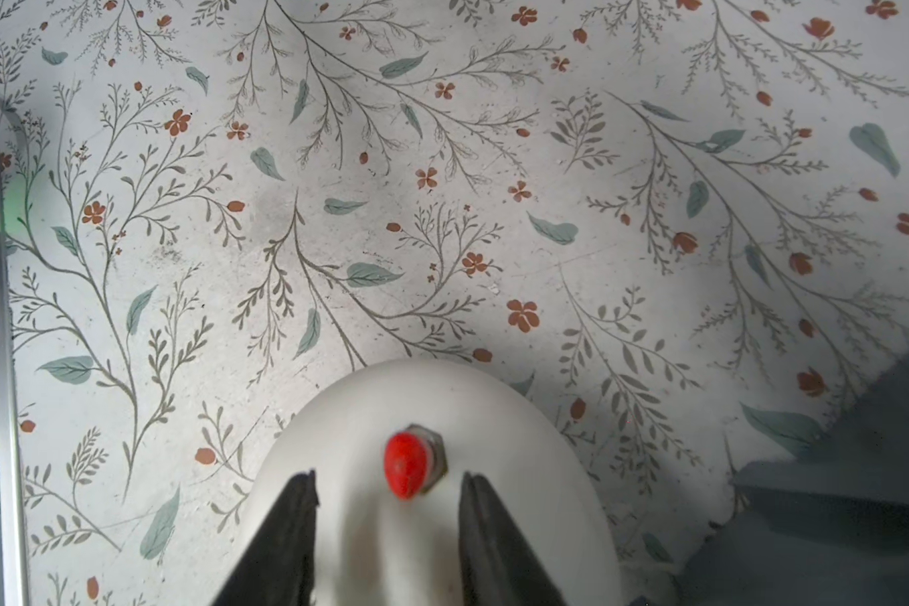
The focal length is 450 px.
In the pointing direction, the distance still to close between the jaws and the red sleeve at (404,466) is 0.8 centimeters.
